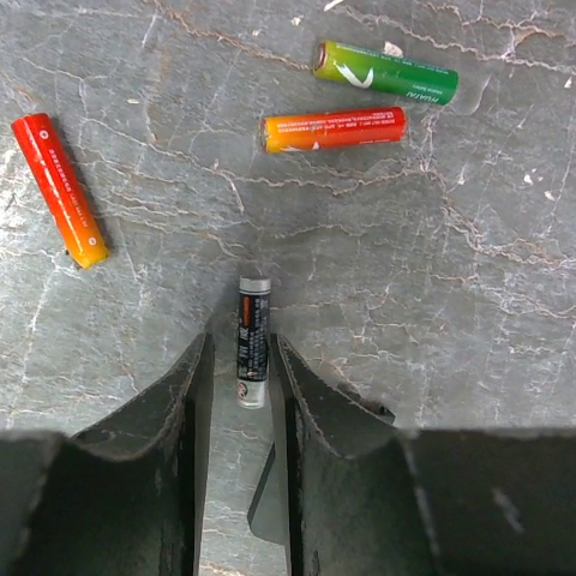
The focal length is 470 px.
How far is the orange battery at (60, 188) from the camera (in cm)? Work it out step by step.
Actual span ≈ 4.3 cm
Opposite edges: (27, 115), (95, 263)
Apparent span = √((95 - 27)² + (263 - 115)²) = 163 px
Depth = focal length × actual span / apparent span = 470 × 4.3 / 163 = 12.4 cm
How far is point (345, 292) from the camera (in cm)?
15.7
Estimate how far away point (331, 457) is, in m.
0.056
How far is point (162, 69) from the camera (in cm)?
13.5
